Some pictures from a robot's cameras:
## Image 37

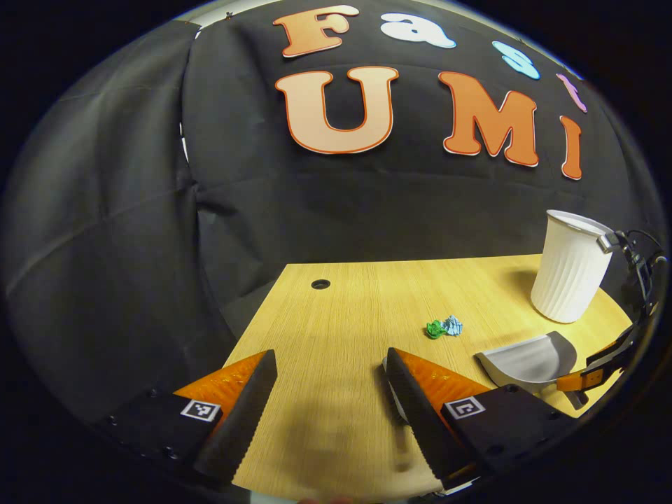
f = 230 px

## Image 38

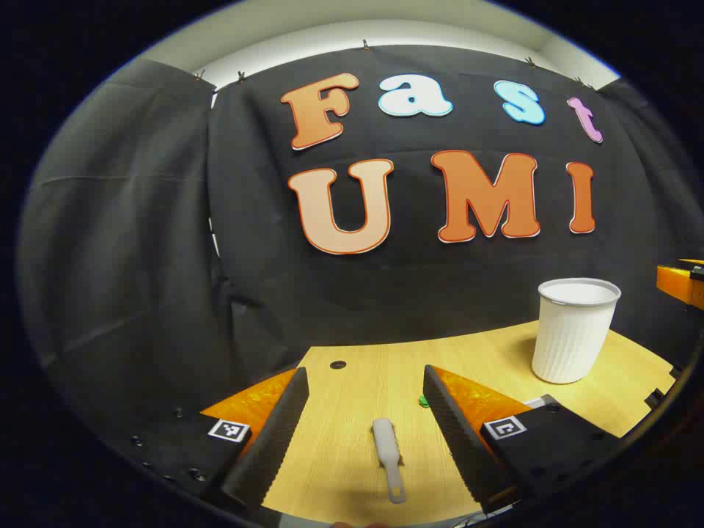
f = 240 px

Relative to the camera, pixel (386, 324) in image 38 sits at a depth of 29.3 in.
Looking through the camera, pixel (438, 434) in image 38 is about 12.6 in away.
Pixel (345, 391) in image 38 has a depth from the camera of 20.9 in.
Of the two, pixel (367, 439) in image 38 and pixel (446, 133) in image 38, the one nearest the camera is pixel (367, 439) in image 38.
